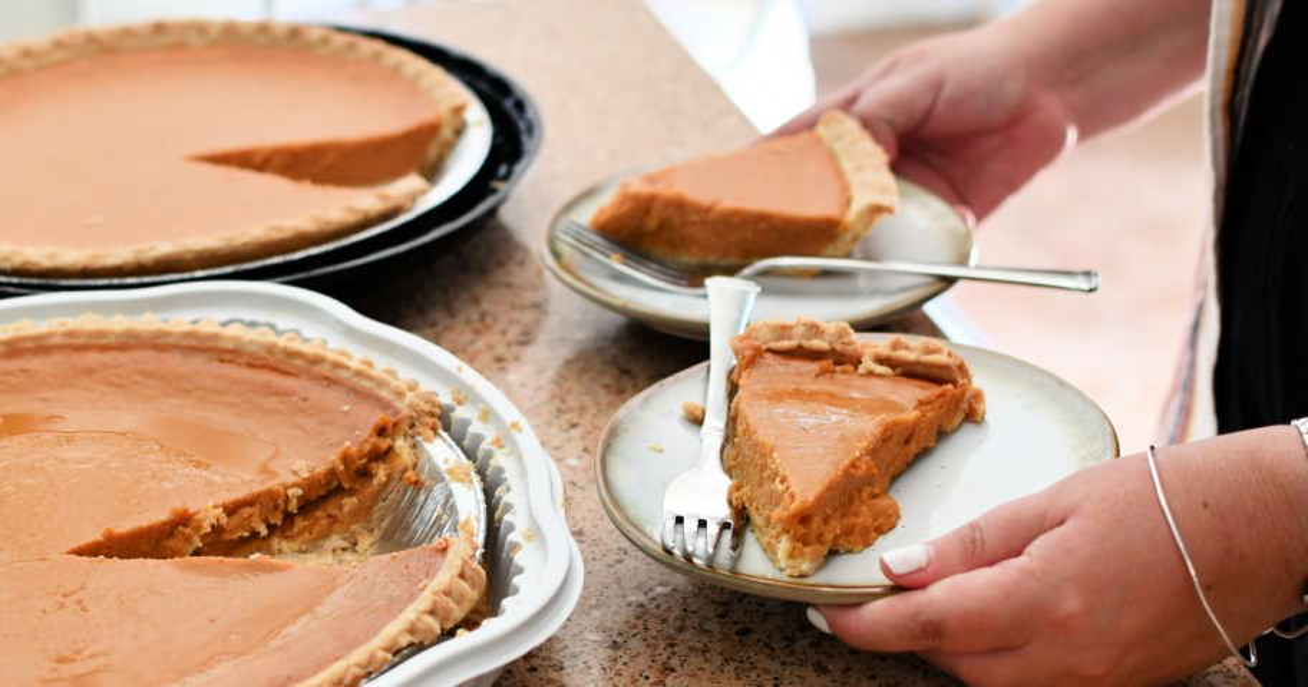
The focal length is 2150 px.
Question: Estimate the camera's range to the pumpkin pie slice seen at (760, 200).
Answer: That's 77.9 cm.

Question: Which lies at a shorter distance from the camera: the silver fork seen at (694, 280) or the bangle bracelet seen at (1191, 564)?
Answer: I'd say the bangle bracelet.

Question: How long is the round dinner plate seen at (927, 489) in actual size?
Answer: My estimate is 15.1 cm.

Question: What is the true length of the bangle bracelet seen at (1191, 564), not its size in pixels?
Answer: Maybe 6.5 cm.

